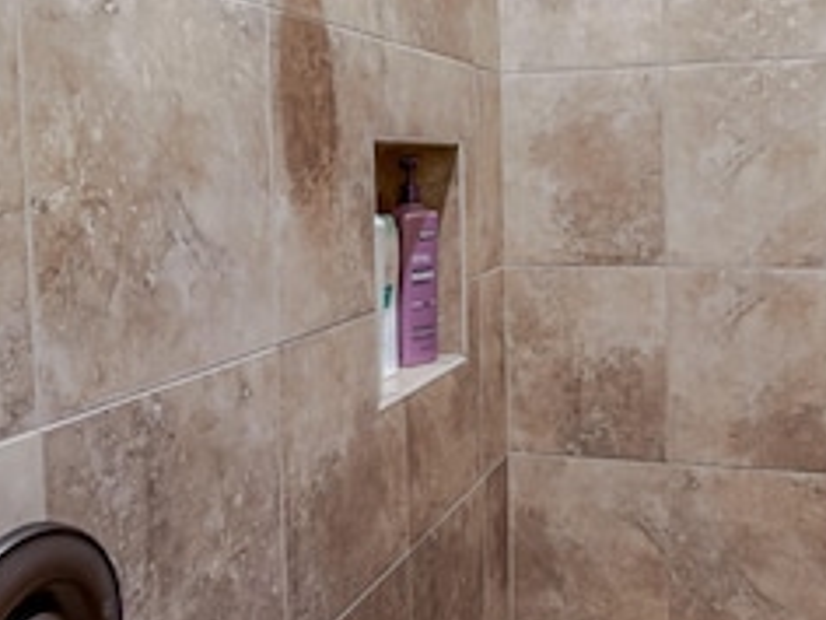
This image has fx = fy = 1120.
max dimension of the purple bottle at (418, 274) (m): 0.26
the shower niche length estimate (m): 0.33
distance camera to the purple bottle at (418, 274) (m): 1.43
